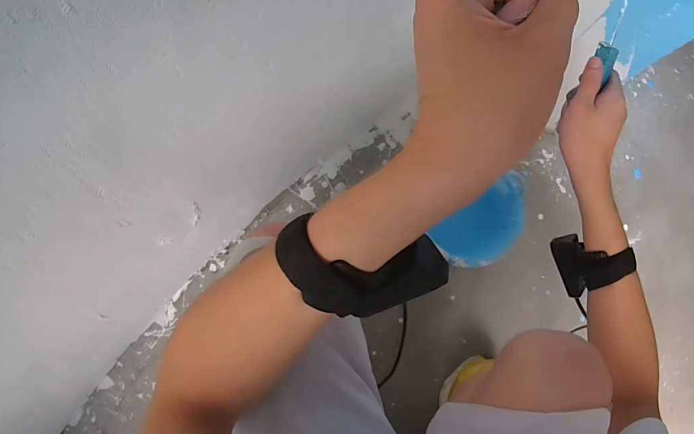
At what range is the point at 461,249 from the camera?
0.58m

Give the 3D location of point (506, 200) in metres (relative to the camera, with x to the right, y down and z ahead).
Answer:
(0.240, -0.028, 0.588)

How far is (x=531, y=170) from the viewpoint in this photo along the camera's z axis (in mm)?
728

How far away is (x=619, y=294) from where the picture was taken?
1.096ft

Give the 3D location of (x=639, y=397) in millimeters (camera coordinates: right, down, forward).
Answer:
(285, 179, 302)

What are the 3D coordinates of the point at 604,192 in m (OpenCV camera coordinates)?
(0.247, -0.029, 0.342)

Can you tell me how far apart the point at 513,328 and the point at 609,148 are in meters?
0.44

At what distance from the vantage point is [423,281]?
0.24 m

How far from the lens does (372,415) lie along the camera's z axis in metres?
0.32

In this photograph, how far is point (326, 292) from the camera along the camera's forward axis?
0.675ft

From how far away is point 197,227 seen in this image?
18.73 inches

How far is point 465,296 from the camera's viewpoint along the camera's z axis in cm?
69.2

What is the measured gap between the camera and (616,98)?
0.34 m
